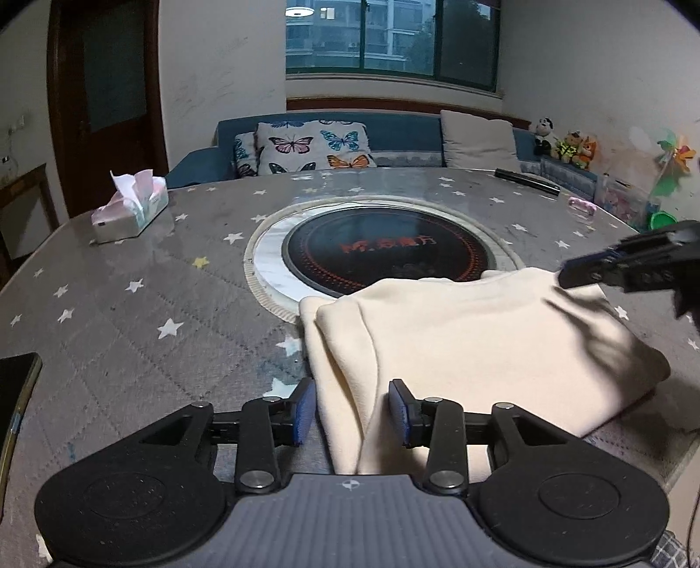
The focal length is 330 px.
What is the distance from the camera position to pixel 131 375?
195 millimetres

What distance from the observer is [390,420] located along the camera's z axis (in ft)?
0.507

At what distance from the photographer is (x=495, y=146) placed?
6.057ft

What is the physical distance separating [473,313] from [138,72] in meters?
2.497

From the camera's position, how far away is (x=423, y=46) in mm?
2139

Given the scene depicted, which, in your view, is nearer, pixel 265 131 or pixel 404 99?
pixel 265 131

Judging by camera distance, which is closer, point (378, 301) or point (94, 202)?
point (378, 301)

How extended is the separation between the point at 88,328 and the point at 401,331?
0.918ft

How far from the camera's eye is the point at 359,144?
156.6cm

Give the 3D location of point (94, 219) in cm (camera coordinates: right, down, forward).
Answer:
(-37.5, -12.9, 35.0)

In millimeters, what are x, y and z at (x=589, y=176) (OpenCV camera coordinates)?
(1578, -879, 1625)

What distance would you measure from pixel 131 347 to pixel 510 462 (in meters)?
0.265

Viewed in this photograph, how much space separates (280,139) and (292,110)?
22.10 inches

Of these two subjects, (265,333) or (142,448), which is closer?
(142,448)

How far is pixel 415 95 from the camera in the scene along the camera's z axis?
2217mm

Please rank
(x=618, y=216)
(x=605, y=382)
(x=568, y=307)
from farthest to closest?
1. (x=618, y=216)
2. (x=568, y=307)
3. (x=605, y=382)

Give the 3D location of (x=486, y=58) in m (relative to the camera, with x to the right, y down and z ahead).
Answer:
(1.278, -2.389, 2.249)

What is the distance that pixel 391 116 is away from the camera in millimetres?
1727

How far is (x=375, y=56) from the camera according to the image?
7.037ft

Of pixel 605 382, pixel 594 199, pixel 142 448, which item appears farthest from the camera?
pixel 594 199

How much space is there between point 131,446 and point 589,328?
28.7cm

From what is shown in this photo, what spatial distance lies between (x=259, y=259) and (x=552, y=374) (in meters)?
0.290

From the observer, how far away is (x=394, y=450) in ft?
0.476
